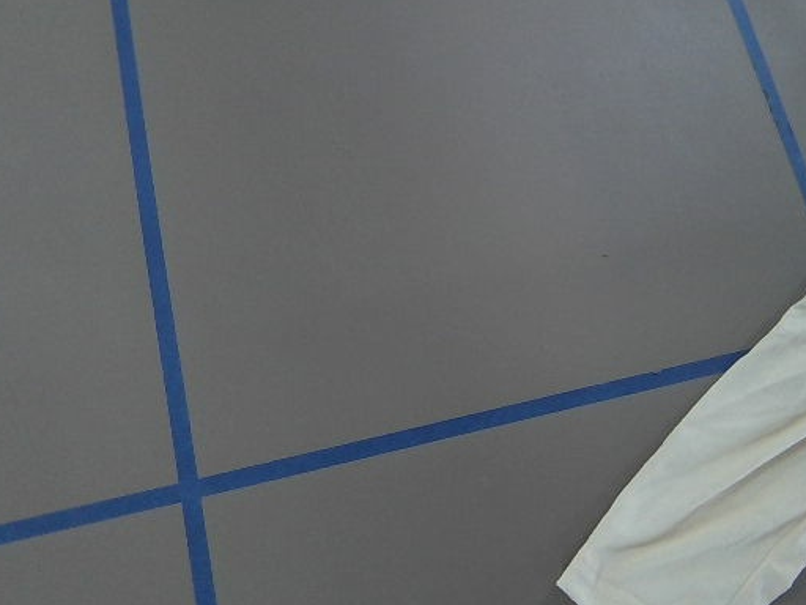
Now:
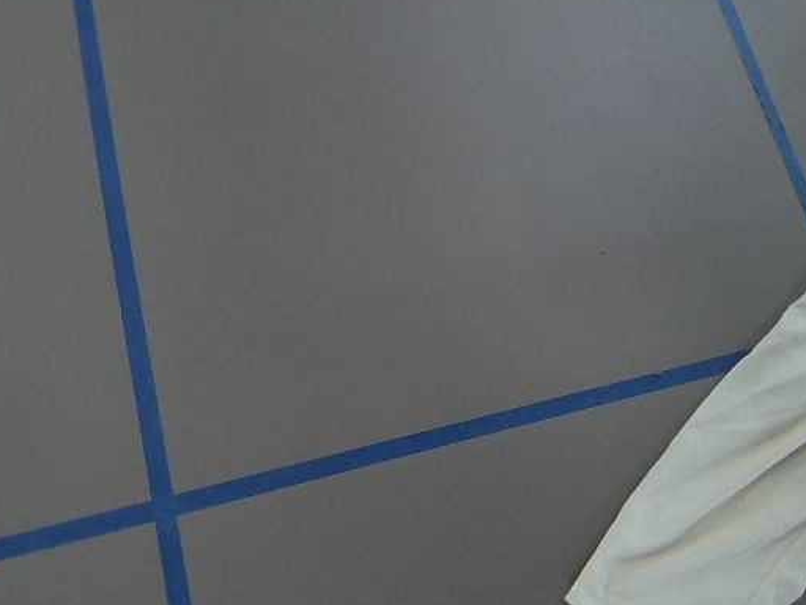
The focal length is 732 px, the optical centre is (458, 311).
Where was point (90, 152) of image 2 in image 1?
[126, 162]
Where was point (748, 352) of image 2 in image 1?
[746, 352]
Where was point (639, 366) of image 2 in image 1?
[638, 365]
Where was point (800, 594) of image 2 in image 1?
[788, 587]
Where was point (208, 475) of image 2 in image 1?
[230, 460]
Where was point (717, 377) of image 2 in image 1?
[714, 376]
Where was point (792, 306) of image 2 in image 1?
[793, 307]
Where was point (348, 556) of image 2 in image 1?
[356, 538]
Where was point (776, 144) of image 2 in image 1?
[784, 146]
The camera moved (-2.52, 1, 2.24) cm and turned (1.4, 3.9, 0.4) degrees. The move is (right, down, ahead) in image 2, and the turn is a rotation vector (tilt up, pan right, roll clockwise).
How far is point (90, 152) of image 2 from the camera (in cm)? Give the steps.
In image 1: (126, 162)
Lens distortion: small
Without the rotation = (126, 162) rotated by (-1.4, -3.9, -0.4) degrees = (65, 178)
Disparity in y = 178 - 152 = 26 px
Pixels from centre = 178 - 311 = -133 px
Depth = (focal length * move down - pixels from centre * move ahead) / disparity = (732 * 1 - (-133) * 2.24) / 26 = (732 - (-297.92)) / 26 = 1029.92 / 26 = 39.6 cm
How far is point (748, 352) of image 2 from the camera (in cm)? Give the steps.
In image 1: (746, 352)
Lens distortion: small
Without the rotation = (746, 352) rotated by (-1.4, -3.9, -0.4) degrees = (691, 367)
Disparity in x = 691 - 748 = -57 px
Pixels from centre = 691 - 458 = 233 px
Depth = (focal length * move right - pixels from centre * move ahead) / disparity = (732 * (-2.52) - 233 * 2.24) / (-57) = (-1844.64 - 521.92) / (-57) = -2366.56 / (-57) = 41.5 cm
